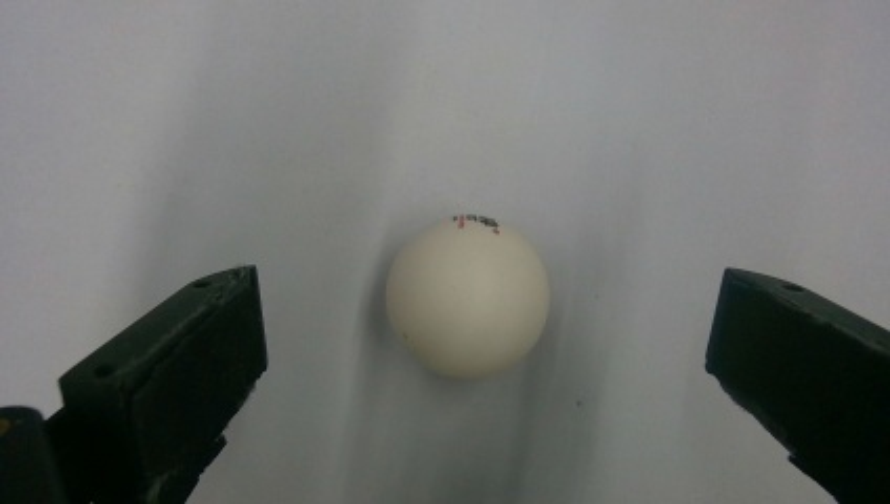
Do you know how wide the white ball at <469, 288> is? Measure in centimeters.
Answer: 3.6 cm
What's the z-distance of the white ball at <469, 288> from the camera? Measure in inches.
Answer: 3.9 in
